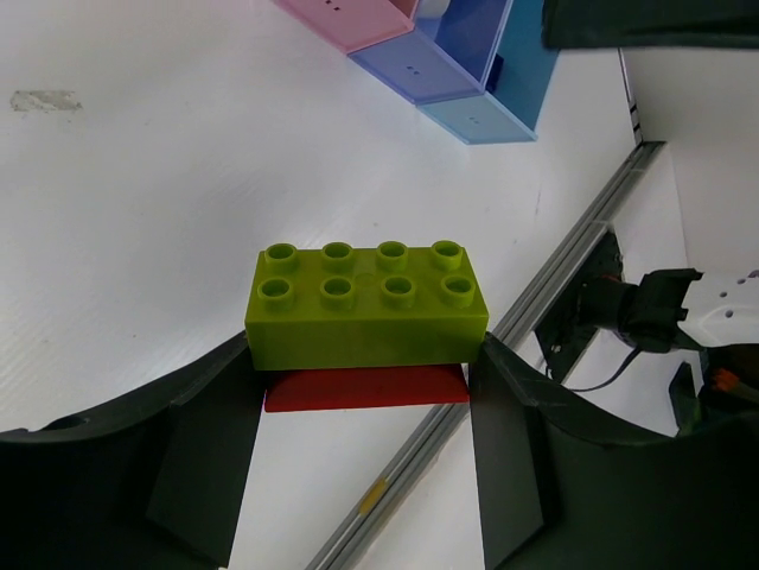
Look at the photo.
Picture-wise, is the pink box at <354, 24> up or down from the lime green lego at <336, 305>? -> up
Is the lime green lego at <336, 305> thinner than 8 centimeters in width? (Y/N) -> Y
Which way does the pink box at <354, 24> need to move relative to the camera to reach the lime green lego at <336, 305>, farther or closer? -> closer
